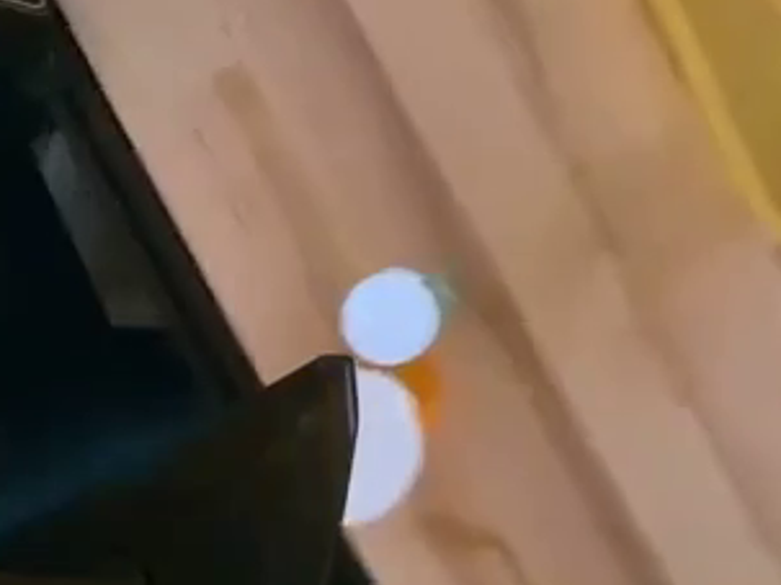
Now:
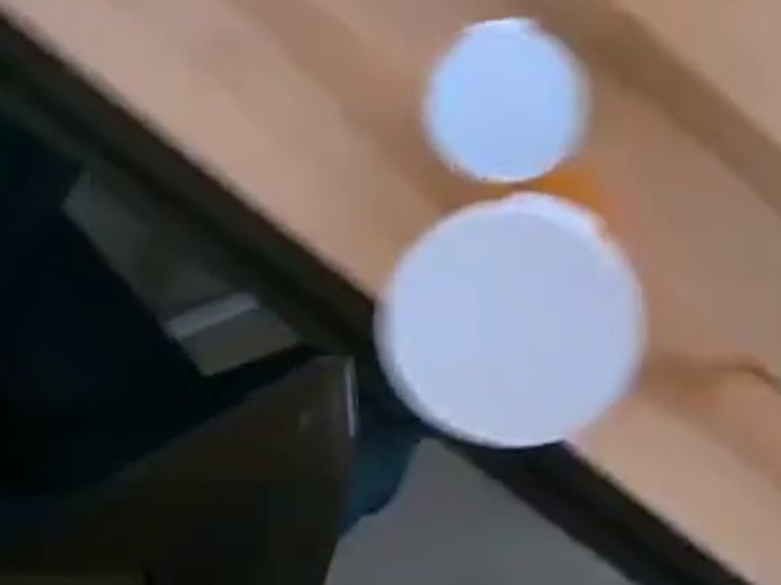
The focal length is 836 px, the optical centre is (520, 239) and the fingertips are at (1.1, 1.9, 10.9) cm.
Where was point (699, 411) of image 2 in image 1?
[455, 561]
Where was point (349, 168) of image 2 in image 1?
[294, 315]
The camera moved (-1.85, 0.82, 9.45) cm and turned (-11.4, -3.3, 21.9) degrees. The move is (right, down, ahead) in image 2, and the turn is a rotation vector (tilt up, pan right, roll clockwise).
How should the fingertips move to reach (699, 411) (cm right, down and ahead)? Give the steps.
Same point in image 1: (455, 561)
Lens distortion: small
Corrected for the turn = (455, 561) rotated by (11.4, 3.3, -21.9) degrees = (592, 377)
Disparity in x = 592 - 699 = -107 px
Pixels from centre = 592 - 520 = 72 px
Depth = (focal length × move right - pixels from centre × move ahead) / disparity = (836 × (-1.85) - 72 × 9.45) / (-107) = (-1546.6 - 680.4) / (-107) = -2227 / (-107) = 20.8 cm
Right of the camera = (x - centre x) × depth / focal length = (699 - 520) × 20.8 / 836 = 4.5 cm
Down from the camera = (y - centre y) × depth / focal length = (411 - 239) × 20.8 / 836 = 4.3 cm
Offset = (right, down, depth) - fingertips = (4.5, 4.3, 20.8) - (1.1, 1.9, 10.9) = (3.4, 2.4, 9.9) cm
Would closing now pinch that exact spot? no
